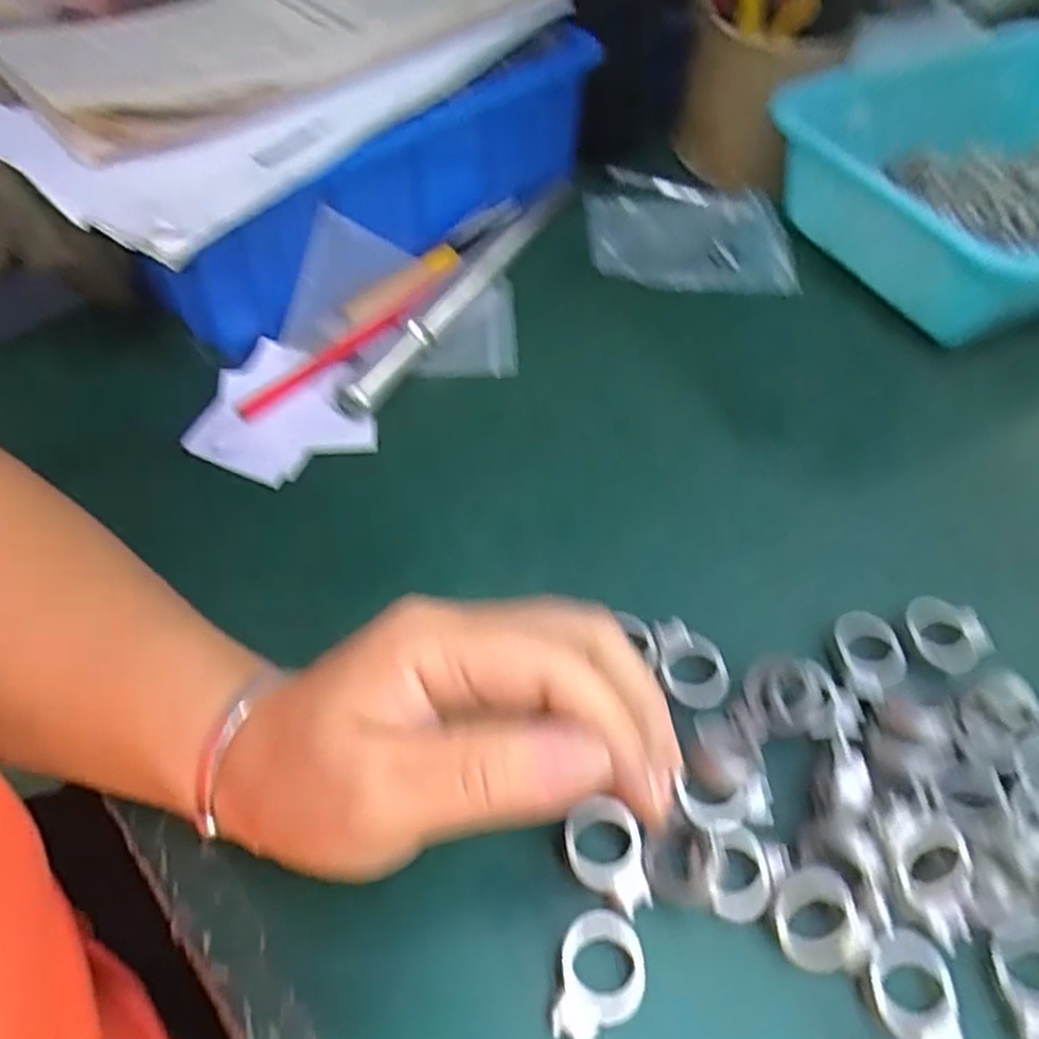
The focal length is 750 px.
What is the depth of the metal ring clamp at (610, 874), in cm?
24.7
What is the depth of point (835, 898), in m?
0.232
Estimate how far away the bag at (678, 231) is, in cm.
45.9
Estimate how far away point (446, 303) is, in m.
0.420
